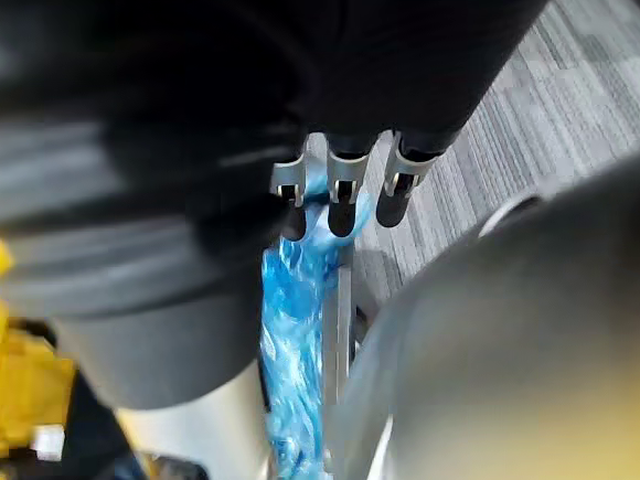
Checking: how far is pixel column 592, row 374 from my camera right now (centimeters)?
6.3 cm
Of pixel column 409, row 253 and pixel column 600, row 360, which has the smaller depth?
pixel column 600, row 360
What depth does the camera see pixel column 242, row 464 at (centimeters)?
5.8 cm
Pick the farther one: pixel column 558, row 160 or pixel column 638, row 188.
pixel column 558, row 160
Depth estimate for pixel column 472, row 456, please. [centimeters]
7.5 cm
